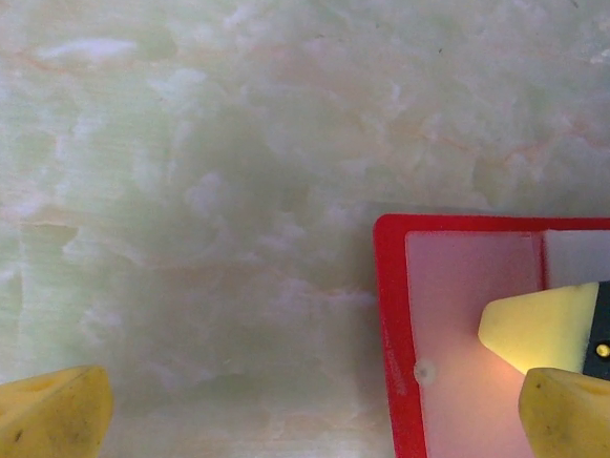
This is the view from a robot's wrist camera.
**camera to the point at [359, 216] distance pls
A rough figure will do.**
15 cm

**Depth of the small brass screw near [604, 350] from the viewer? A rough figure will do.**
11 cm

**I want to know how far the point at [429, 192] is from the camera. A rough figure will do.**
16 cm

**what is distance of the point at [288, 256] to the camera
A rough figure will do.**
14 cm

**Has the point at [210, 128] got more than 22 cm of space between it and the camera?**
no

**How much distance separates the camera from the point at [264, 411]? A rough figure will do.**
14 cm

